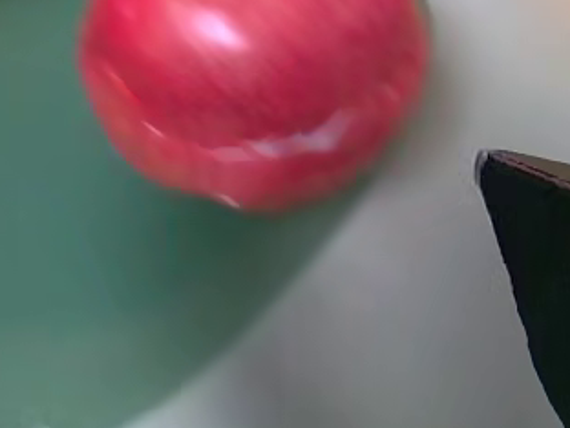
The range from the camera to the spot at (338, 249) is 18.3 centimetres.
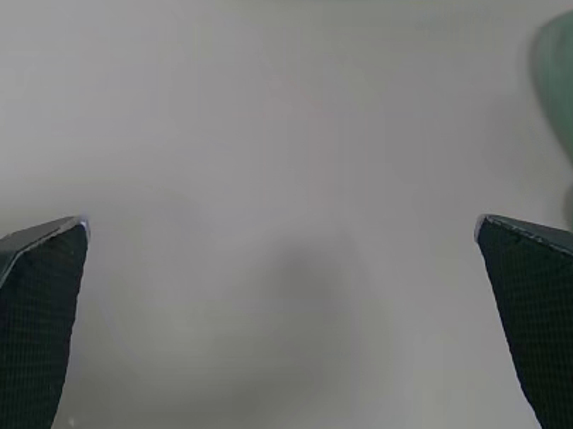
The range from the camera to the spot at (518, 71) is 21.5 centimetres.
